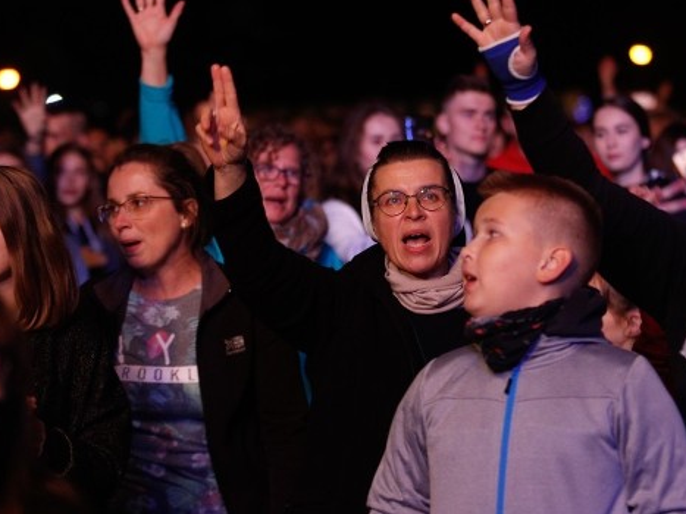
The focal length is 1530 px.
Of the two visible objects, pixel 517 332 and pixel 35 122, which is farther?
pixel 35 122

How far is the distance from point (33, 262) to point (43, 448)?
0.65m

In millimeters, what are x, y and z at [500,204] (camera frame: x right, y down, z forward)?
(399, -133, 3864)

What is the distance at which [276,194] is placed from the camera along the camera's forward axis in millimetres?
6662

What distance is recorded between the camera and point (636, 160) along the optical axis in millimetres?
7989

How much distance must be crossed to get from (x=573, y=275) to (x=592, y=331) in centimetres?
18

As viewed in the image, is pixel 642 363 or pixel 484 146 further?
pixel 484 146

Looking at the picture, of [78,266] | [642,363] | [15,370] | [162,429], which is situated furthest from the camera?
[78,266]

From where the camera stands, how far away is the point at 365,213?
15.9 feet

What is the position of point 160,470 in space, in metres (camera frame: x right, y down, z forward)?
(-0.61, 0.71, 5.11)

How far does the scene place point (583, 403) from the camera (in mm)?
3585

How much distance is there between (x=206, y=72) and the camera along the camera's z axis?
16.8m

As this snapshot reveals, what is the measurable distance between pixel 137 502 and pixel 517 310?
1894mm

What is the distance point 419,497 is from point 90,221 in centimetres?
544

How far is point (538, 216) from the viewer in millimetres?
3826

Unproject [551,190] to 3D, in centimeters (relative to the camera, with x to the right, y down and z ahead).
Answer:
(53, -17, 388)

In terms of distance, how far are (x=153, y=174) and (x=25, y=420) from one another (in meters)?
2.57

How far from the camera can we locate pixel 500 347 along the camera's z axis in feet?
12.0

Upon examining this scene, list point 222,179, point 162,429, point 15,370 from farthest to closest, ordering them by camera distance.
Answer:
point 162,429
point 222,179
point 15,370

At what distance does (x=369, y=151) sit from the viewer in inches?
321

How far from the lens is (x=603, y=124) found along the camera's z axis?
800cm

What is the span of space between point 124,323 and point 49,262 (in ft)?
2.53

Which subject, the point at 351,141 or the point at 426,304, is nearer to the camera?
the point at 426,304
